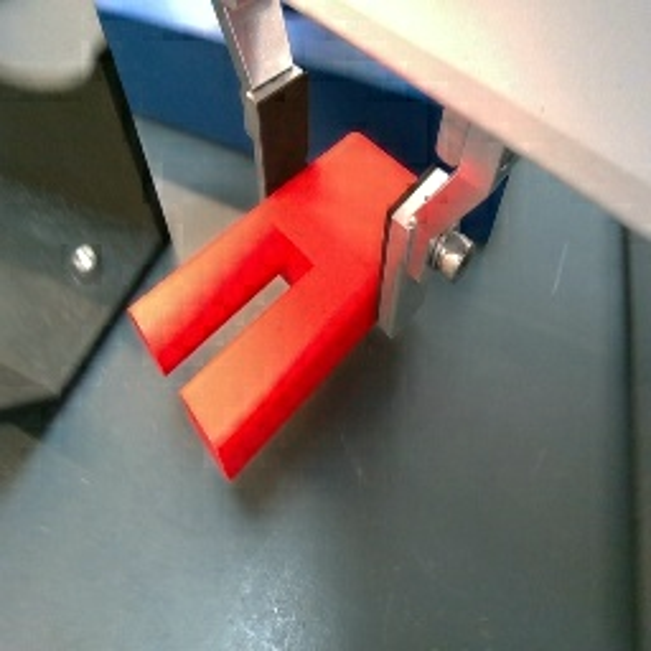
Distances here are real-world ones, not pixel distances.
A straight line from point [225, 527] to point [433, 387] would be 88mm long.
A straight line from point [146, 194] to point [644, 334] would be 214mm long.
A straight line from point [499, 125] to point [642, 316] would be 139mm long.
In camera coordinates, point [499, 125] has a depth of 68mm.
